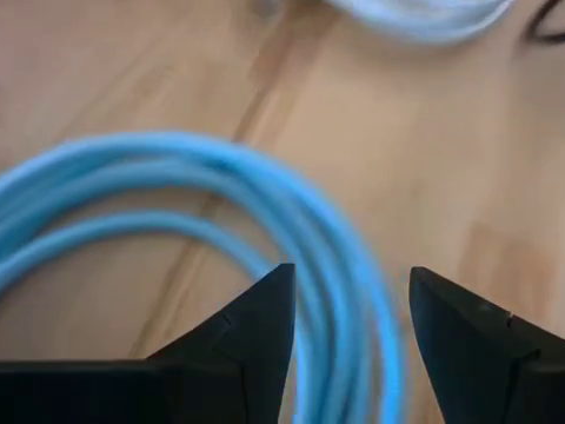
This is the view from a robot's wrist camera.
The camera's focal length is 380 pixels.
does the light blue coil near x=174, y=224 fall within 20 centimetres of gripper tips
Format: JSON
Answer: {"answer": true}
